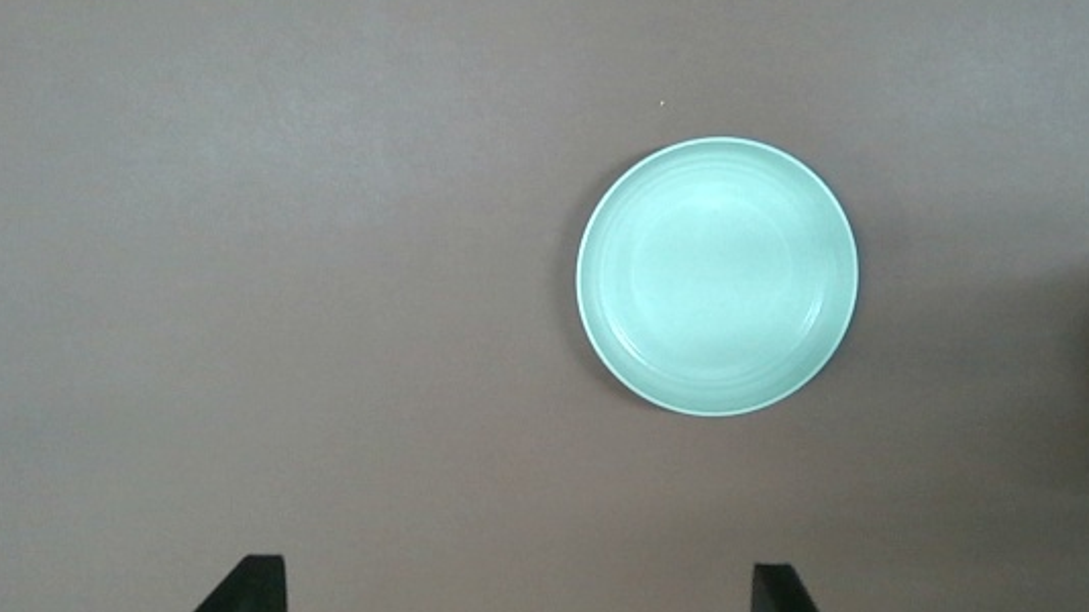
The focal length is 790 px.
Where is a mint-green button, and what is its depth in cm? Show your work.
Pixel: (718, 253)
Edges: (578, 276), (857, 276)
Size in the image = 857 - 578 = 279 px
Real size ≈ 18.3 cm
Depth = focal length * real size / size in the image = 790 * 18.3 / 279 = 51.8 cm
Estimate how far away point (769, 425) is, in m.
0.55
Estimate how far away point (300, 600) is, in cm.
58.1
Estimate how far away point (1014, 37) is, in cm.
50.7
